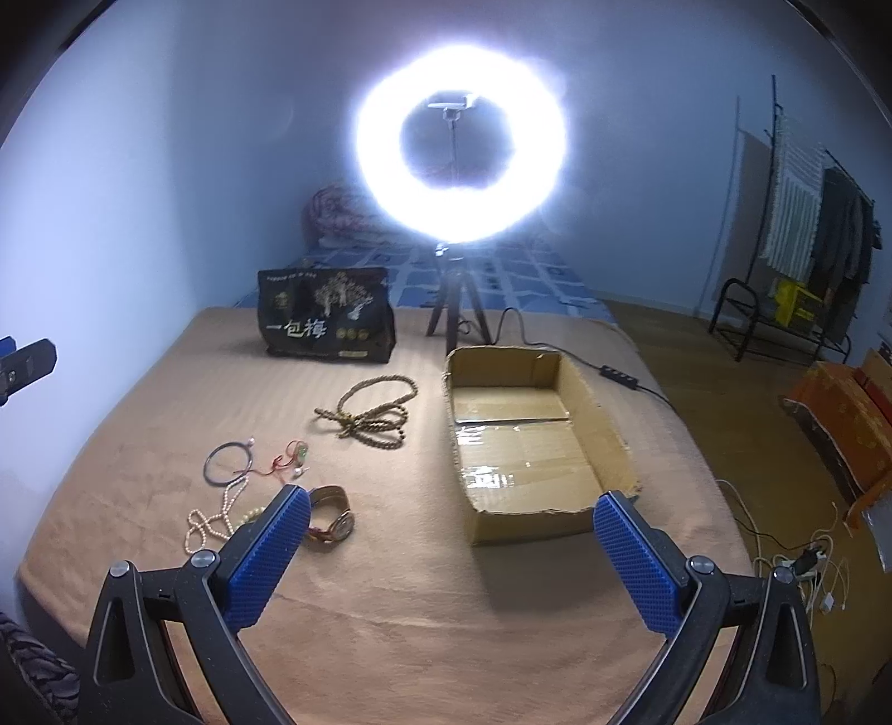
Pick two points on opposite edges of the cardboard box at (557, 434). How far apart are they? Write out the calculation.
Physical span ≈ 18.6 cm
Opposite edges: (454, 449), (615, 427)
Apparent span = √((615 − 454)² + (449 − 427)²) = 162 px
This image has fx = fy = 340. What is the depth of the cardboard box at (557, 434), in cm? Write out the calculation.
Depth = focal length × physical span ÷ apparent span = 340 × 18.6 ÷ 162 = 39.0 cm
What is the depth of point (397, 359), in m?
0.556
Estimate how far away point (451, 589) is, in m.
0.263
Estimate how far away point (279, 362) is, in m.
0.530
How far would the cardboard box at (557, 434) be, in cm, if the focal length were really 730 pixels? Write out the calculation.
Depth = focal length × physical span ÷ apparent span = 730 × 18.6 ÷ 162 = 83.8 cm
